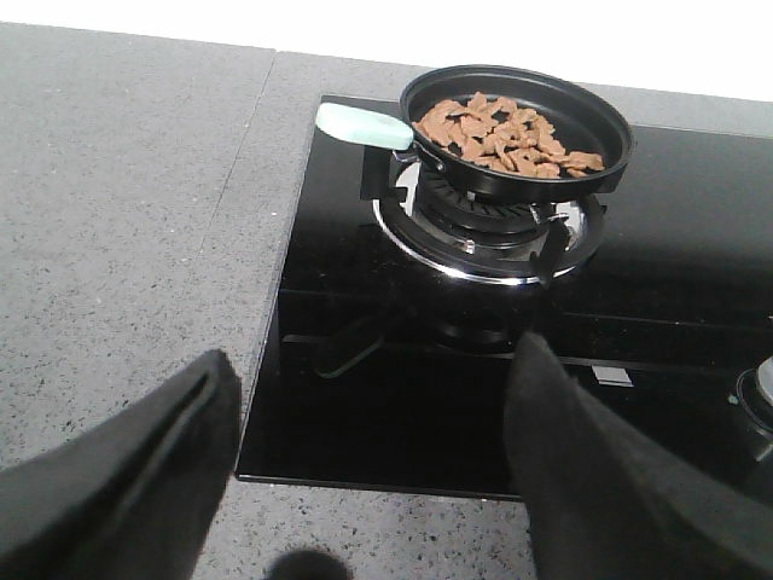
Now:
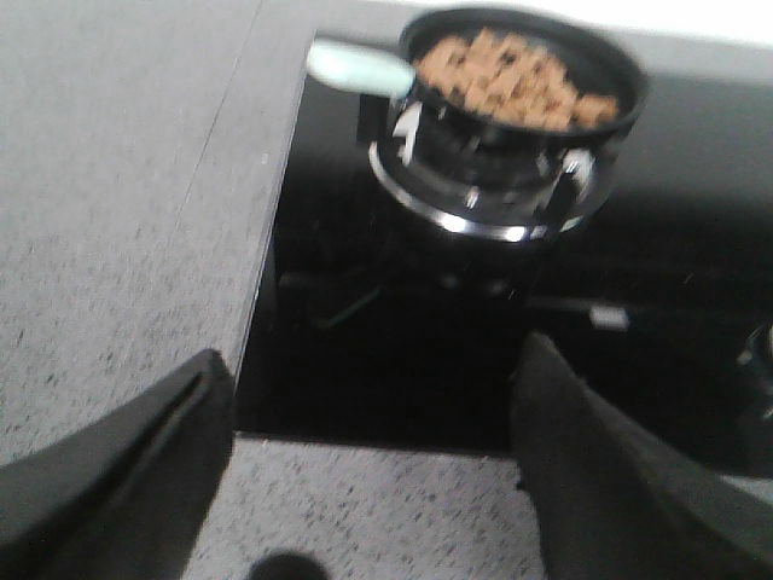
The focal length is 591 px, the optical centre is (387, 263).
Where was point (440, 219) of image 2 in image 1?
[441, 265]
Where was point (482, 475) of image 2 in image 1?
[482, 516]
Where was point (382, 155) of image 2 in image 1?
[385, 205]
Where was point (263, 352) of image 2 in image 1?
[271, 397]
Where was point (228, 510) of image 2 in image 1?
[236, 551]
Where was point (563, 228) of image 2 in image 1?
[556, 274]
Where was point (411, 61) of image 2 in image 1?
[410, 120]
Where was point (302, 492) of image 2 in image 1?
[307, 534]
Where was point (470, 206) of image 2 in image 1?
[469, 251]
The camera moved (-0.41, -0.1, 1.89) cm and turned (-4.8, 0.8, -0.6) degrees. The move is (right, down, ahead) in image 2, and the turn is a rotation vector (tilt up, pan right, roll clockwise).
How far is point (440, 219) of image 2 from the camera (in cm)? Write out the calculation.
Same point in image 1: (441, 265)
Lens distortion: small
Without the rotation = (441, 265) rotated by (4.8, -0.8, 0.6) degrees = (433, 216)
Disparity in x = 433 - 440 = -7 px, too small to triangulate
Estimated depth ≈ 38.9 cm
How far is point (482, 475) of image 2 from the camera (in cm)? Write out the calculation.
Same point in image 1: (482, 516)
Lens distortion: small
Without the rotation = (482, 516) rotated by (4.8, -0.8, 0.6) degrees = (468, 460)
Disparity in y = 460 - 475 = -15 px
Pixels from centre = 460 - 263 = 197 px
Depth = (focal length · move down - pixels from centre · move ahead) / disparity = (591 · (-0.1) - 197 · 1.89) / (-15) = (-59.1 - 372.33) / (-15) = -431.43 / (-15) = 28.8 cm
